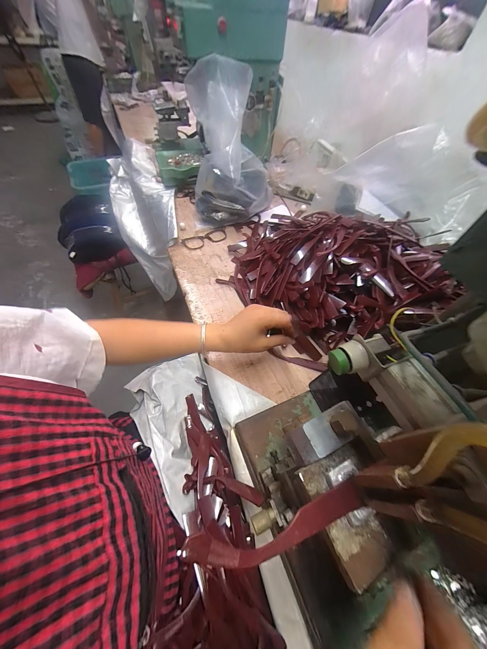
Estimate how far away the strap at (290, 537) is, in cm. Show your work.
Edges: (184, 561), (361, 499)
Physical size ≈ 13.4 cm
Size in the image = √((361 - 184)² + (561 - 499)²) = 188 px
Focal length ≈ 220 px
Depth = focal length · physical size / size in the image = 220 · 13.4 / 188 = 15.7 cm
